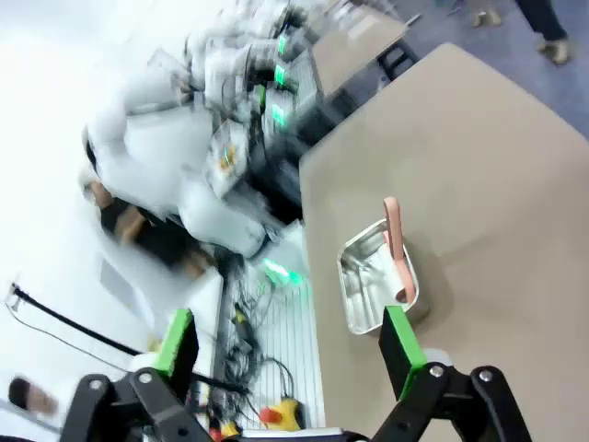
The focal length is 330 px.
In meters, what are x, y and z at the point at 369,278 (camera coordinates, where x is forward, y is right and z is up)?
(0.592, 0.134, -0.093)

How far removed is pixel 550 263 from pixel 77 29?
4150 millimetres

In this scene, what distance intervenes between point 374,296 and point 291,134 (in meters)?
1.573

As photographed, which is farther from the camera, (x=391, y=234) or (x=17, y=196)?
(x=17, y=196)

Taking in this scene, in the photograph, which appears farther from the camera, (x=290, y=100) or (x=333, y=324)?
(x=290, y=100)

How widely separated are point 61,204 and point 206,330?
1.365 metres

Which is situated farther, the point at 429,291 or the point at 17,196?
the point at 17,196

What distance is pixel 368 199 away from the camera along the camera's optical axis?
711 mm

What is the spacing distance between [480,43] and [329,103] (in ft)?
4.124

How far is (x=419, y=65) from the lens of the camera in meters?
0.832

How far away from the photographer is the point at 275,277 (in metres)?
1.023

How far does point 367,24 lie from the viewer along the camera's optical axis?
1783mm

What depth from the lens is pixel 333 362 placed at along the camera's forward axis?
0.549m

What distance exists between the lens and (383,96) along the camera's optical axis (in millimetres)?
893

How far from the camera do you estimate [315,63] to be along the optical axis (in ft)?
7.340

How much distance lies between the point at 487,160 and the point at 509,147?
48mm

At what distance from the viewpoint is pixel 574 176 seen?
0.358m

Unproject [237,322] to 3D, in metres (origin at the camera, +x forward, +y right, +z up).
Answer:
(1.076, -0.193, -0.320)

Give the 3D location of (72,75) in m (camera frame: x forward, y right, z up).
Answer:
(2.316, -2.027, 1.380)

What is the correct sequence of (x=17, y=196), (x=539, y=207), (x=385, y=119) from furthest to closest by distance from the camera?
(x=17, y=196), (x=385, y=119), (x=539, y=207)

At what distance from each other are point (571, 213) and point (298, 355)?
713 mm

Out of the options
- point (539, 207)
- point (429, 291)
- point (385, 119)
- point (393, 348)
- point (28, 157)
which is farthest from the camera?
point (28, 157)

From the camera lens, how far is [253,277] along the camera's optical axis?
1.047 metres
